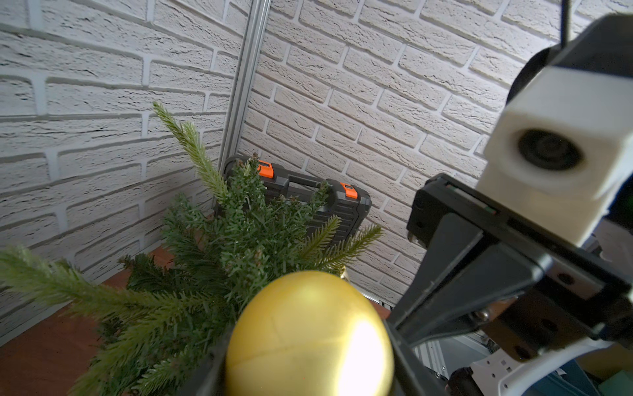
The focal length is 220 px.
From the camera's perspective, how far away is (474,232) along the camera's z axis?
0.131 meters

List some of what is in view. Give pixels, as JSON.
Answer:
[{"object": "black tool case", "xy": [305, 196]}, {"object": "matte gold ball", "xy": [308, 335]}]

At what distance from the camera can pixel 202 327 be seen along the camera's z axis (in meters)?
0.168

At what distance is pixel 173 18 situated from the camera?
1.291ft

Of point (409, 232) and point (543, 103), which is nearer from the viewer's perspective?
point (543, 103)

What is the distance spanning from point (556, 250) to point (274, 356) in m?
0.154

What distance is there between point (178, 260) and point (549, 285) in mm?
273

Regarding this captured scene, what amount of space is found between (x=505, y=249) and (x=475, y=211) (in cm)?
2.8

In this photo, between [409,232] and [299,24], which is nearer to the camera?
[409,232]

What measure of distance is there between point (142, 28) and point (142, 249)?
44.3 centimetres

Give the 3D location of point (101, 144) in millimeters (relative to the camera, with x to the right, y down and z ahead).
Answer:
(-351, -94, 370)

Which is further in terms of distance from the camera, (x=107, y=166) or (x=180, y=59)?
(x=180, y=59)

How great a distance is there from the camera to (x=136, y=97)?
1.273 ft

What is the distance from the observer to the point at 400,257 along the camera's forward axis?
0.720 meters

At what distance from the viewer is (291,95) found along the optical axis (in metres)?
0.640

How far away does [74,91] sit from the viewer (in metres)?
0.310

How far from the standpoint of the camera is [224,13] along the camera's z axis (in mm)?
494

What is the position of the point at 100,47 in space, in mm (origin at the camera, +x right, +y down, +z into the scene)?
(-299, -209, 314)
